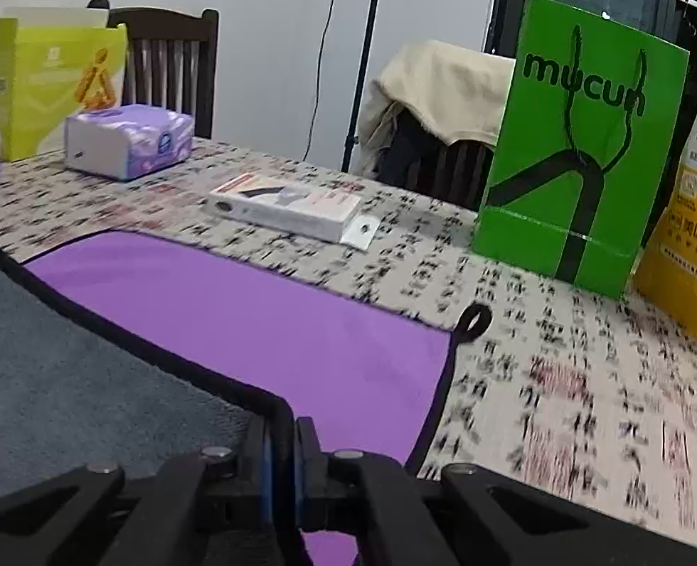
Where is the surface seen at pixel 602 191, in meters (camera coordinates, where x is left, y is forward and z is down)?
(-0.249, 0.469, -0.089)

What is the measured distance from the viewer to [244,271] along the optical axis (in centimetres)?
37.4

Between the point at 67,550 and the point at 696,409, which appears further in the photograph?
the point at 696,409

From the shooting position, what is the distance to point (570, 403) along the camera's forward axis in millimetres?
307

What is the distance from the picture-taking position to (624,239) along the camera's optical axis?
0.477 m

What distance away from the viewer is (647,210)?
45.8 centimetres

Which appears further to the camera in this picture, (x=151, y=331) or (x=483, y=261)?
(x=483, y=261)

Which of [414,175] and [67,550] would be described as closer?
[67,550]

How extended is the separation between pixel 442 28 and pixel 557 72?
1.435 meters

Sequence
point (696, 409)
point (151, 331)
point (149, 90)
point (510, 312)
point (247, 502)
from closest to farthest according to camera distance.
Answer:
1. point (247, 502)
2. point (151, 331)
3. point (696, 409)
4. point (510, 312)
5. point (149, 90)

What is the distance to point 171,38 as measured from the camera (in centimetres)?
107.8

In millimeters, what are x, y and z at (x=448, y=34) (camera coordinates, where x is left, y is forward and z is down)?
(-372, 1704, -874)

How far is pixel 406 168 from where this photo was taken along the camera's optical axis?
1372 millimetres

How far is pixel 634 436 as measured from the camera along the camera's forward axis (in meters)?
0.286

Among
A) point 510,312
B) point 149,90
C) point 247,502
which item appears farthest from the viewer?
point 149,90

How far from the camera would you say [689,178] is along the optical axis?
17.35 inches

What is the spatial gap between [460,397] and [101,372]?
0.207m

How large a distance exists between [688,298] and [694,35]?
7.813 feet

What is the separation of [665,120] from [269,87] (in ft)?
4.417

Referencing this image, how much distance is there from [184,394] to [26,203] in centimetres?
40.1

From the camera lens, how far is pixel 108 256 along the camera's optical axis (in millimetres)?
353

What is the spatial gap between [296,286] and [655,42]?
0.408m

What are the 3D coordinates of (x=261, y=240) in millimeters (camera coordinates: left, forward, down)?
(74, 447, -36)
